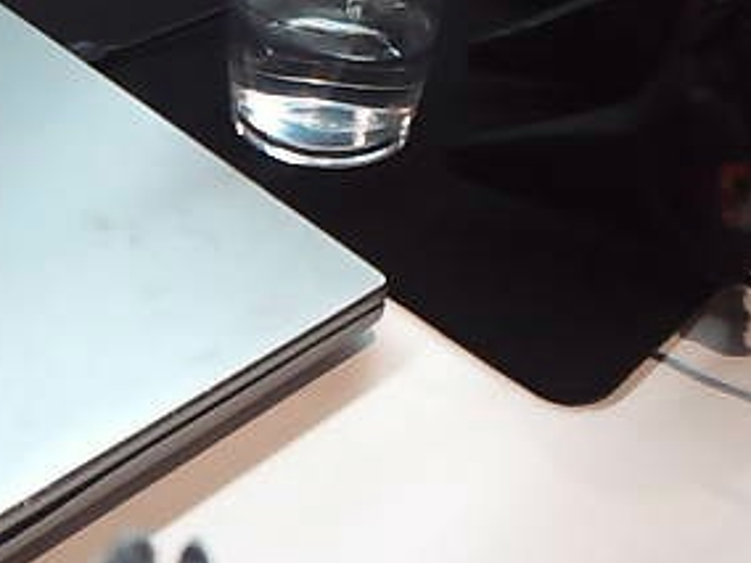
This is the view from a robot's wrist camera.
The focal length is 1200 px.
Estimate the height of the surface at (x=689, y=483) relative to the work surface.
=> About 0 millimeters
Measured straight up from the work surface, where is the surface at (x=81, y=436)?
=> About 21 millimeters
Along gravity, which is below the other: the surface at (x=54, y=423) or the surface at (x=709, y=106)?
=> The surface at (x=54, y=423)
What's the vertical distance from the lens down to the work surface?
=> About 226 millimeters
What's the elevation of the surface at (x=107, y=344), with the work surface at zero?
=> About 21 millimeters
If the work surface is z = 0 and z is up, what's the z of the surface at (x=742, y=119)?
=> About 61 millimeters
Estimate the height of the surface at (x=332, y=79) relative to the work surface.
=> About 40 millimeters
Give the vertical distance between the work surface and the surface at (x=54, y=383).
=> About 20 millimeters
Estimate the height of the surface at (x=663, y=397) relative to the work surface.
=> About 0 millimeters
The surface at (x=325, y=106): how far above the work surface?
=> About 29 millimeters
